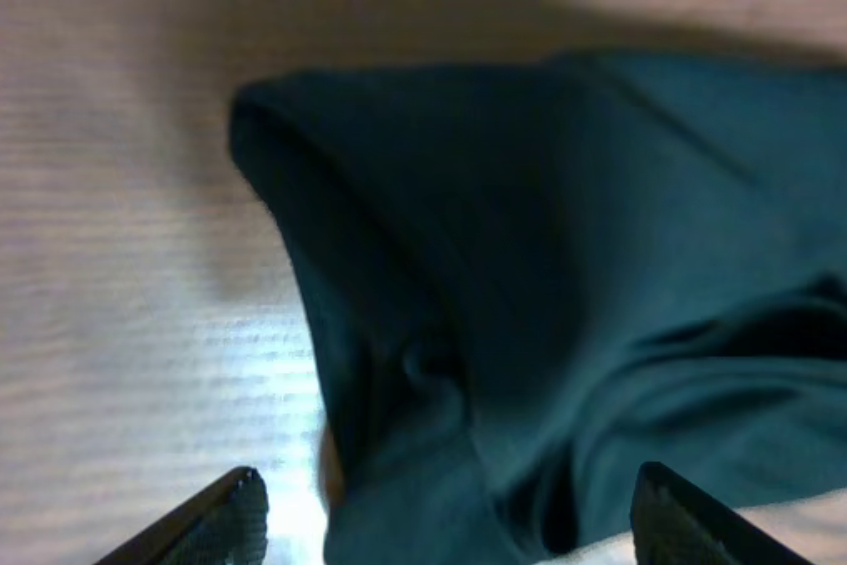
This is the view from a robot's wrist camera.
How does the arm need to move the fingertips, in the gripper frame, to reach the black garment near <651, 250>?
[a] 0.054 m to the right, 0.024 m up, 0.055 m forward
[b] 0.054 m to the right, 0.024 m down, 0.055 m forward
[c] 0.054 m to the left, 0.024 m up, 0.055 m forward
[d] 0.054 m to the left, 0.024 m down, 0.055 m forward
a
